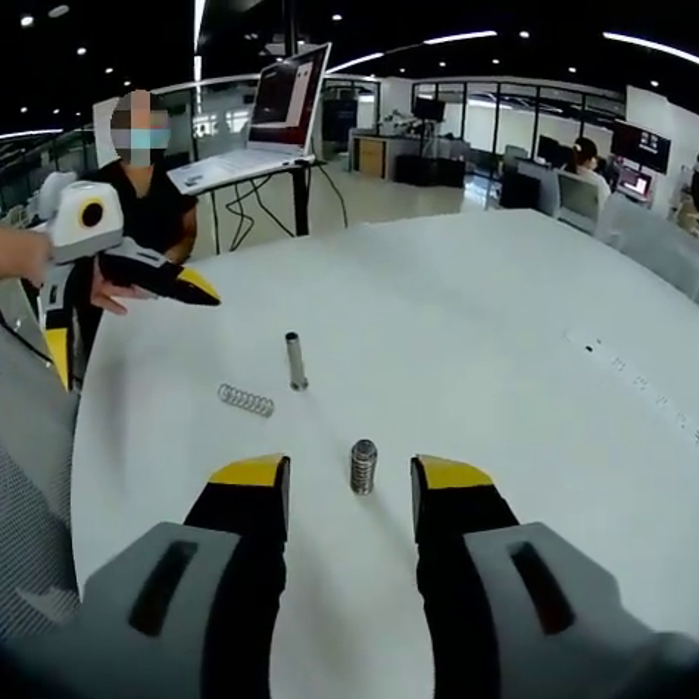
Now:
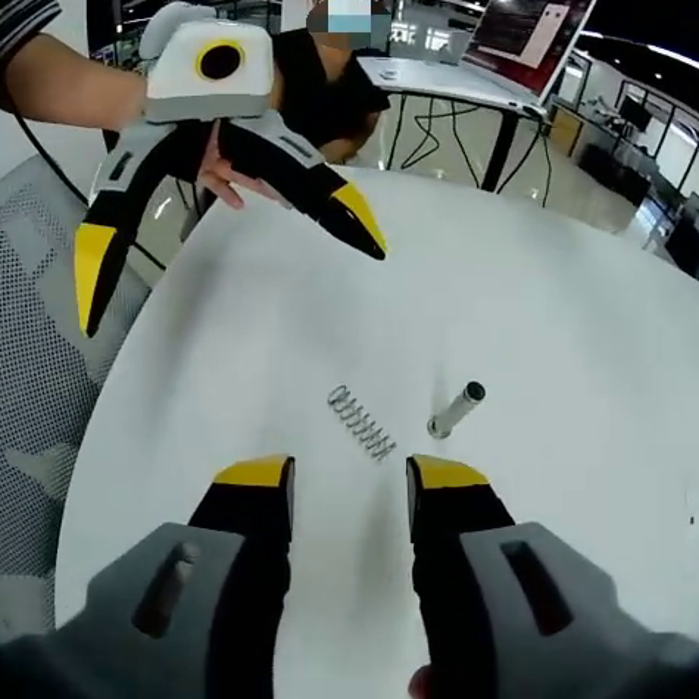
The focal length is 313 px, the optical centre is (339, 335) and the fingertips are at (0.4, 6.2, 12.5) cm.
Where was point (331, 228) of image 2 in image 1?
[184, 299]
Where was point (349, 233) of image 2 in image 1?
[194, 297]
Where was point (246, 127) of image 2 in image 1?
[115, 253]
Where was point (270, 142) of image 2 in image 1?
[132, 258]
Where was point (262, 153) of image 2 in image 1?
[130, 268]
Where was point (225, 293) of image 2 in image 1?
[138, 380]
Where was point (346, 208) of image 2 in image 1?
[188, 282]
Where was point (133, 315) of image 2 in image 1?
[73, 418]
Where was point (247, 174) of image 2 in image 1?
[123, 285]
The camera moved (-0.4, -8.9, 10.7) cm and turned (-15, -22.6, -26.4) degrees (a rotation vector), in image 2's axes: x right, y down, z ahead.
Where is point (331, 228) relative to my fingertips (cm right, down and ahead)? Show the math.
In image 1: (184, 299)
Lens distortion: too large to triangulate
Depth by eye ~ 17.0 cm
Right of the camera ~ -0.4 cm
Down from the camera ~ -6.1 cm
Offset = (right, down, depth) - fingertips = (-0.4, -6.1, 17.0) - (0.4, 6.2, 12.5) = (-0.8, -12.3, 4.5) cm
Between the fingers? no
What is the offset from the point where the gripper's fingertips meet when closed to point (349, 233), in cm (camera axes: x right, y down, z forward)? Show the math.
In image 1: (194, 297)
Lens distortion: too large to triangulate
Depth by eye ~ 16.7 cm
Right of the camera ~ 0.6 cm
Down from the camera ~ -5.7 cm
Offset = (right, down, depth) - fingertips = (0.6, -5.7, 16.7) - (0.4, 6.2, 12.5) = (0.2, -11.9, 4.2) cm
Between the fingers? no
